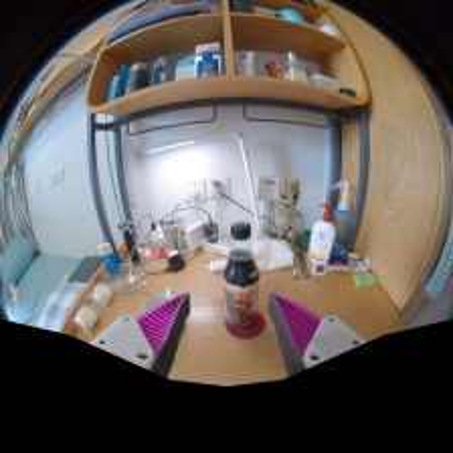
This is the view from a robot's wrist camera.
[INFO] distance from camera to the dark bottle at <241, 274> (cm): 26.9
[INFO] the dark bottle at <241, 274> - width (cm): 5.2
